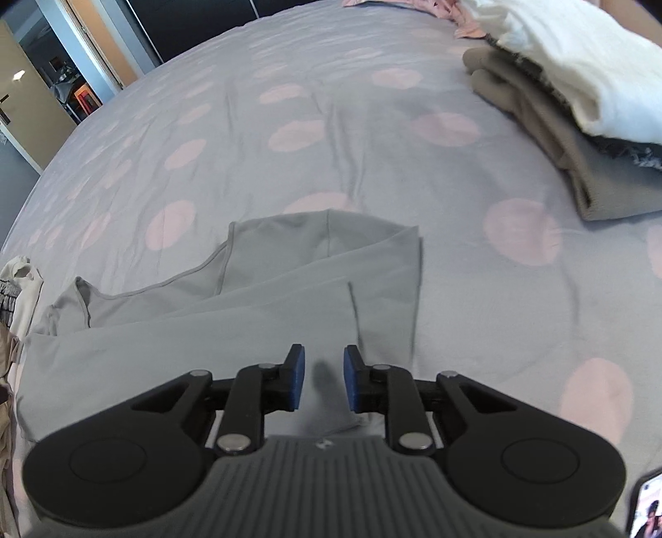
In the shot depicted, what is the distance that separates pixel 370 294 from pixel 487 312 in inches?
3.28

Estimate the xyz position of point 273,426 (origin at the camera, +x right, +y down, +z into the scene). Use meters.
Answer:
(-0.033, 0.094, 0.182)

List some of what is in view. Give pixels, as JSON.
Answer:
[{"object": "phone", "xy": [650, 505]}]

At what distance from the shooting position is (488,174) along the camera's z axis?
0.819 feet

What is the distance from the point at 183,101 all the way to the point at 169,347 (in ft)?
1.936

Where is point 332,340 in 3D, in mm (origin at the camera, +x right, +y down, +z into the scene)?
(5, 40, 200)

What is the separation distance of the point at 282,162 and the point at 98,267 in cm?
27.7

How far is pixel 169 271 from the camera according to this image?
0.937 feet

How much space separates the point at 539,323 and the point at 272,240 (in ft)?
0.715

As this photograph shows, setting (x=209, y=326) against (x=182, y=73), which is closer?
(x=209, y=326)

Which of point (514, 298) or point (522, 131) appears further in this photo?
point (522, 131)

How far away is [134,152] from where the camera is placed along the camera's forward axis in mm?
485

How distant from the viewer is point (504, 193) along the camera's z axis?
0.234 meters

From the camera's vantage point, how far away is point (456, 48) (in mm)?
409

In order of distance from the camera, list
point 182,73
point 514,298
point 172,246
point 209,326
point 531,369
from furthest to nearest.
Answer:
point 182,73 > point 172,246 > point 209,326 > point 514,298 > point 531,369

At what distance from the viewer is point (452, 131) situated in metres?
0.290

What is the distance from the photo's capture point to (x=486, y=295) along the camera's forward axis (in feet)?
0.646

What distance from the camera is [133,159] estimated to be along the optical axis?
1.549 feet
